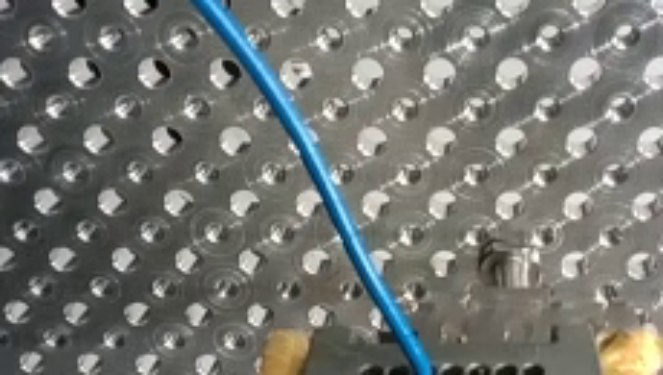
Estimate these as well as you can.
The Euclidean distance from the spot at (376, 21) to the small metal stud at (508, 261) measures 84 mm.
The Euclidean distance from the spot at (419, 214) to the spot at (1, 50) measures 137 mm.
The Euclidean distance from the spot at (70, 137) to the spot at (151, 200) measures 31 mm.
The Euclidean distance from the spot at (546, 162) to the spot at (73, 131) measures 150 mm.
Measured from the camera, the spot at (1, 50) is 283 mm away.
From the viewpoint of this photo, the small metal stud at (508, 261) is 270 mm away.
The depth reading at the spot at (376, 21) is 260 mm.
